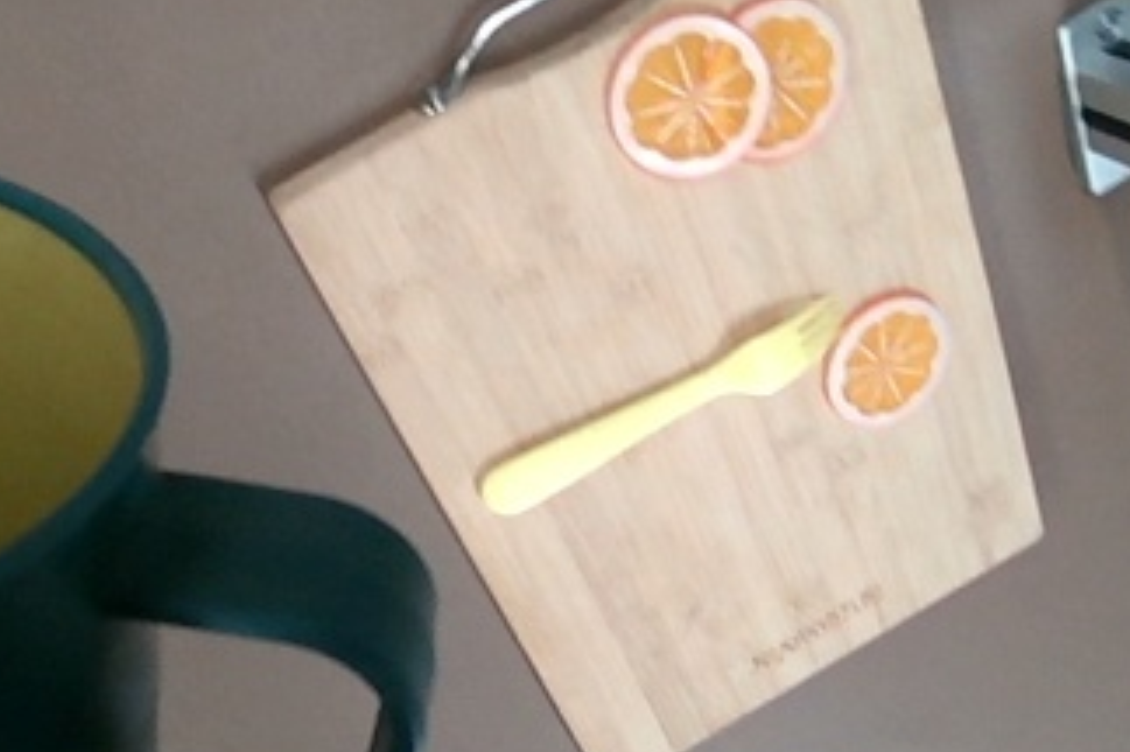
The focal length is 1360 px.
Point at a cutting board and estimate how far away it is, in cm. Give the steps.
Location: (512, 281)
Edge pixels: (435, 492), (964, 199)
Apparent span = √((964 − 435)² + (492 − 199)²) = 605 px
Real span ≈ 23.7 cm
Depth = focal length × real span / apparent span = 1360 × 23.7 / 605 = 53.3 cm
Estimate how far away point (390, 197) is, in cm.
45.9
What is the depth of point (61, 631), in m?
0.11
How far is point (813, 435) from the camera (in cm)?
56.3
